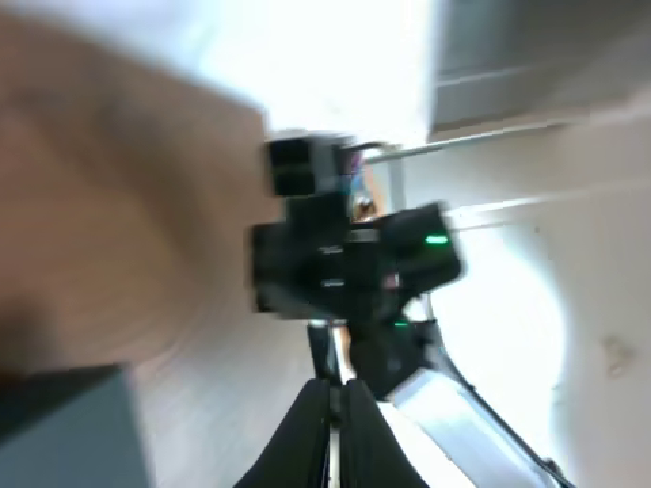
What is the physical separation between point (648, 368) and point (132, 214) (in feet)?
12.001

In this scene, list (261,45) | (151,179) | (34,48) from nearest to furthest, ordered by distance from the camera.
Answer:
(34,48) → (151,179) → (261,45)

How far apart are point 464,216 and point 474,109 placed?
2.494 ft

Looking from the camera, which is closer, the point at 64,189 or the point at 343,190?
the point at 343,190

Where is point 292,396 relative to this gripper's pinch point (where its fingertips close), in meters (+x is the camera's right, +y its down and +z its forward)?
(-0.067, 0.270, 0.784)

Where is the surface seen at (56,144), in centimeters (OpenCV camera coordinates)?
(-23.3, -8.6, 38.3)

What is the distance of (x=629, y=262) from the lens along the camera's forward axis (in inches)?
115.72

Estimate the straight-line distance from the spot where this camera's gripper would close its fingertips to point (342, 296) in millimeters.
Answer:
203

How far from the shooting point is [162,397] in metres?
0.476

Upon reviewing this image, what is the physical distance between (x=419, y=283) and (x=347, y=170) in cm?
11.8

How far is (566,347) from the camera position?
10.091ft

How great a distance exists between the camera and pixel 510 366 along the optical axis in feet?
10.286

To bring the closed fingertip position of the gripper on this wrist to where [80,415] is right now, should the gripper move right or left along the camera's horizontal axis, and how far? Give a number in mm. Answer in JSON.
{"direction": "left", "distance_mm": 148}

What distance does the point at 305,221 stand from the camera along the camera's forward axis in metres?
0.304

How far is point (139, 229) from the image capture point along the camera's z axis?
1.572 feet

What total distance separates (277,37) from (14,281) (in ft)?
1.416

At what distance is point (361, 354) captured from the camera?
374 mm

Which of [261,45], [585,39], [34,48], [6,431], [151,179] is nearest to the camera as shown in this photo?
[6,431]

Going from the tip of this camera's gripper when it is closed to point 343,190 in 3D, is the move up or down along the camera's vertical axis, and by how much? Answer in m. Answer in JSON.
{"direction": "up", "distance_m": 0.072}

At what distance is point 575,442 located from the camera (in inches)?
123.71

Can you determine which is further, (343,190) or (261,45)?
(261,45)

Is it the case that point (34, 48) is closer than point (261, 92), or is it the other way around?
point (34, 48)

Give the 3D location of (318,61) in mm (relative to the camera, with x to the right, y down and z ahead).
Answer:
(-12, -301, 726)

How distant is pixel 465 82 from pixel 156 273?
245.6 centimetres

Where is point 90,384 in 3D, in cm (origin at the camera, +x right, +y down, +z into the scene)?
(-14.9, 8.9, 28.0)

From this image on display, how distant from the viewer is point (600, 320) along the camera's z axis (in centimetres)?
302.1

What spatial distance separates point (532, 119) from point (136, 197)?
280.1cm
